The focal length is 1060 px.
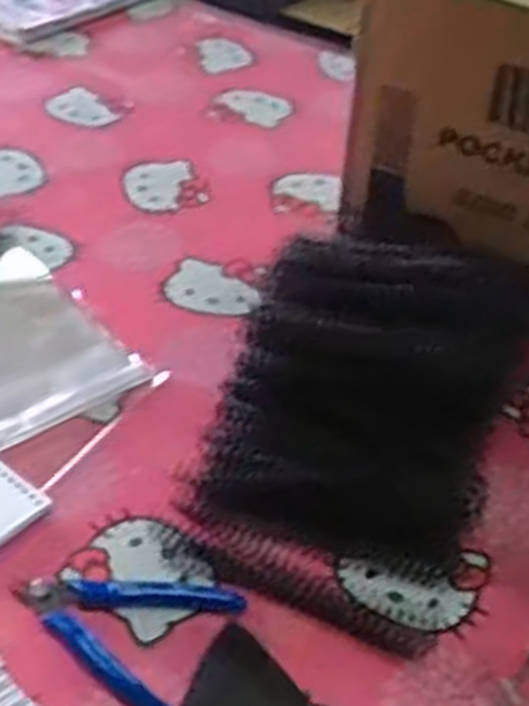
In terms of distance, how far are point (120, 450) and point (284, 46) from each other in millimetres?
607

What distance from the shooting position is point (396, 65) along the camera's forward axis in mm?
705

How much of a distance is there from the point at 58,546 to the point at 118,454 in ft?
0.26

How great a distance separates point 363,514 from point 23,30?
71.0 cm

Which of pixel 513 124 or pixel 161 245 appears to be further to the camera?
pixel 161 245

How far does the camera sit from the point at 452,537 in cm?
60.8

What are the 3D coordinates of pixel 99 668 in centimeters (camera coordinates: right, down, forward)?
(-8.4, 16.0, 52.9)

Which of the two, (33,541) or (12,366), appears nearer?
(33,541)

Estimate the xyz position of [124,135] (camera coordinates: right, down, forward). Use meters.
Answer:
(-0.126, -0.195, 0.970)

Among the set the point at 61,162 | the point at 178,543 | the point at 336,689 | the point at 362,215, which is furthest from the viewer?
the point at 61,162

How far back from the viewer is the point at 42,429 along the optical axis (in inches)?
26.29

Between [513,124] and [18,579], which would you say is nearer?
[18,579]

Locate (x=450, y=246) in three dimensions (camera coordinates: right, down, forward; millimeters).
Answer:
(131, -75, 760)

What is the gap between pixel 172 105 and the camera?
1.02m

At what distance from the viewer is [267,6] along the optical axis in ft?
6.98

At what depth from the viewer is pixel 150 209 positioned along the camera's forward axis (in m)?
0.88

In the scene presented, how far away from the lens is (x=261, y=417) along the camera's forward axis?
63.7 centimetres

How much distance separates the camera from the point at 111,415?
68.1cm

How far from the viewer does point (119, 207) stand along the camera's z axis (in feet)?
2.87

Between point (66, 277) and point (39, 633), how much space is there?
324 millimetres

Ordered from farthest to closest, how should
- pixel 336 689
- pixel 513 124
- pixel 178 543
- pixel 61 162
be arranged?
pixel 61 162, pixel 513 124, pixel 178 543, pixel 336 689

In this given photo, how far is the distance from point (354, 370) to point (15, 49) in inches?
24.69

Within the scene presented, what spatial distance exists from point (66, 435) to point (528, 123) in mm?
356
